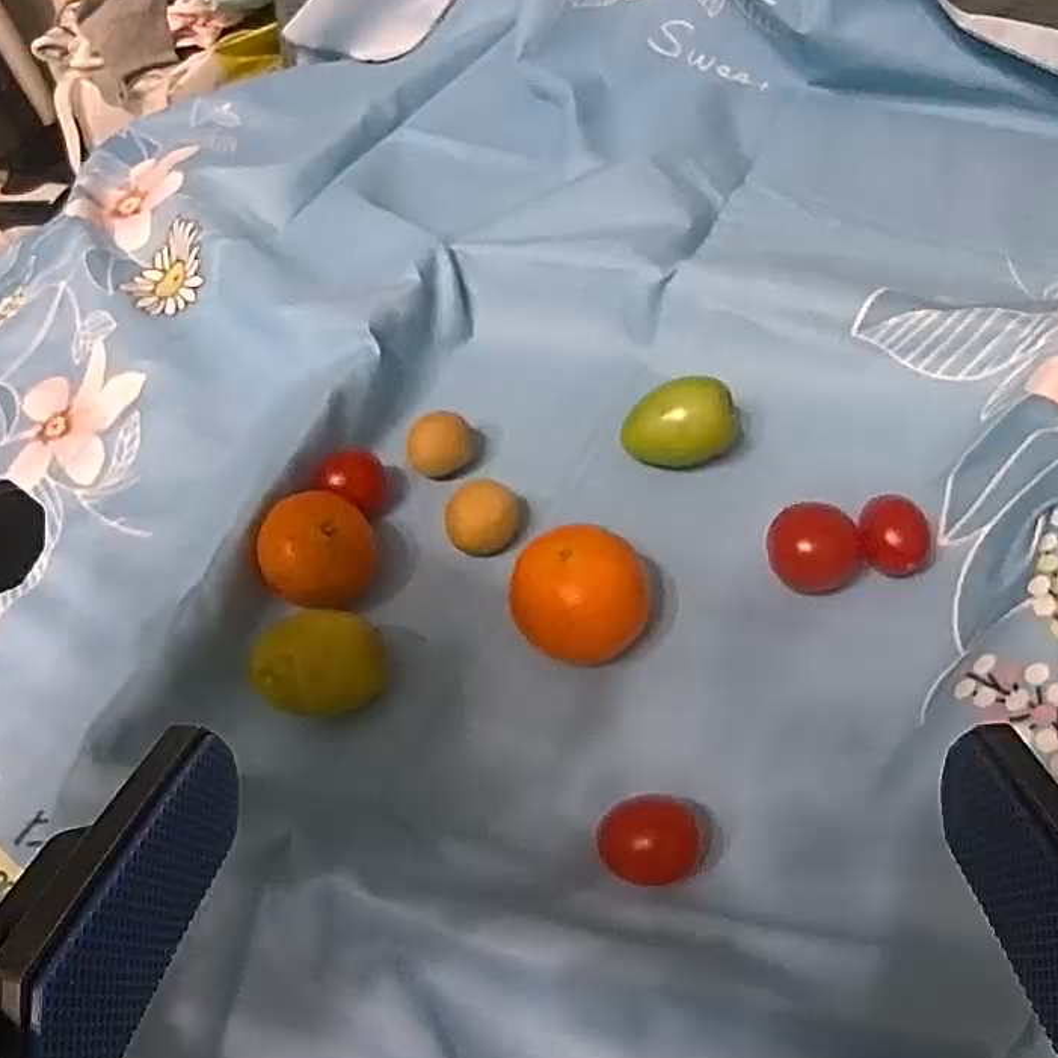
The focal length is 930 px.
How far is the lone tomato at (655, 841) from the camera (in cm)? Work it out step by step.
Actual span ~ 3.1 cm
Endpoints: (596, 841), (710, 841)
Apparent span = 710 - 596 = 114 px
Distance from the camera = focal length * actual span / apparent span = 930 * 3.1 / 114 = 25.3 cm
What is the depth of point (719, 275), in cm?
38.9
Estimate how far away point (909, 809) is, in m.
0.25
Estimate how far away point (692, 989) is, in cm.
20.6
